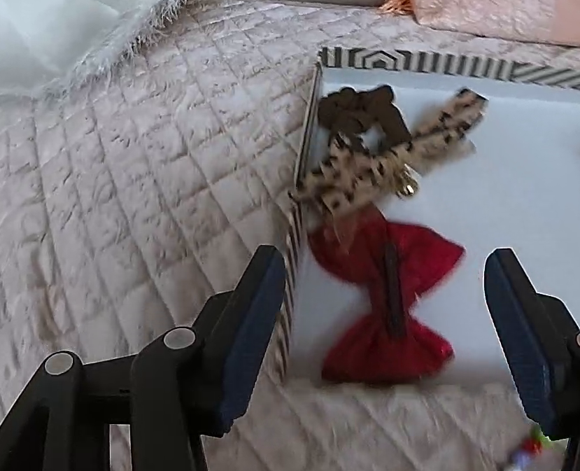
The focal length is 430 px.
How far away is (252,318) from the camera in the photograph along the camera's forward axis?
0.313ft

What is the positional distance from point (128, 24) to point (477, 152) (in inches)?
11.33

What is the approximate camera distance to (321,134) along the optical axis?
27.5 cm

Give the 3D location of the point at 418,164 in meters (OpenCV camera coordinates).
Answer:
(0.079, -0.044, 0.257)

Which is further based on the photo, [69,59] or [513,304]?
[69,59]

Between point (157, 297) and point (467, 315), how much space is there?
17.8 centimetres

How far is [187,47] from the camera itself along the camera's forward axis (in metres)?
0.360

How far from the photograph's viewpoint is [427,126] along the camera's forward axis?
0.254m

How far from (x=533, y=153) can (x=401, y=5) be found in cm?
21.0

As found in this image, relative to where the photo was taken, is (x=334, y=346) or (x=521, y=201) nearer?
(x=334, y=346)

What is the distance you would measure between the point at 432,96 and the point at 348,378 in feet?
0.693

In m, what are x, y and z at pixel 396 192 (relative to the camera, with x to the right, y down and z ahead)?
(0.065, -0.026, 0.259)

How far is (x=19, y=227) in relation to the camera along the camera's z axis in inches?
11.05

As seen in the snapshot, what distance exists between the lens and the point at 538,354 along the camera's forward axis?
71 millimetres

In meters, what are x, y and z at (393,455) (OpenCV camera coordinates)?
(0.045, 0.113, 0.195)

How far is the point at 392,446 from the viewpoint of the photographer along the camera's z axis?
0.645 feet

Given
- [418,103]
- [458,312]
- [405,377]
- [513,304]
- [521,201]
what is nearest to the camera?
[513,304]

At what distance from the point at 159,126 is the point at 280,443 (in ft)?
0.773

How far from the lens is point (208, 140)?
30.6 centimetres

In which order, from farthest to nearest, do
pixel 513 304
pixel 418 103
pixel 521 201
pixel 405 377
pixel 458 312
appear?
1. pixel 418 103
2. pixel 521 201
3. pixel 458 312
4. pixel 405 377
5. pixel 513 304

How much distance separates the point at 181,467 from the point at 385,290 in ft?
0.569

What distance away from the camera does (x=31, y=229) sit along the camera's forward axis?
0.279 m

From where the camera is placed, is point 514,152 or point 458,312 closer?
point 458,312
